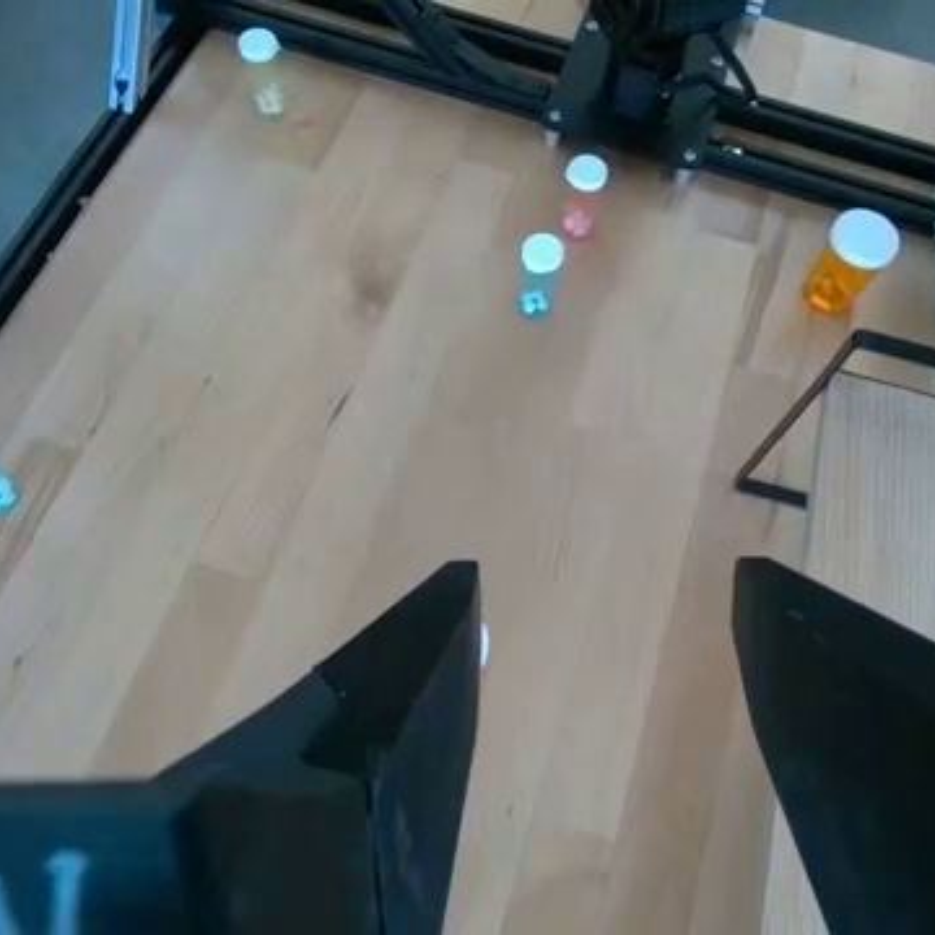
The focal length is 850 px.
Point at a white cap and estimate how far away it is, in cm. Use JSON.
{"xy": [863, 232], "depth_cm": 56.2}
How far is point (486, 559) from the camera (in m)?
0.52
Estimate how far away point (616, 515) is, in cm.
53.4
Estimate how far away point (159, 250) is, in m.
0.59
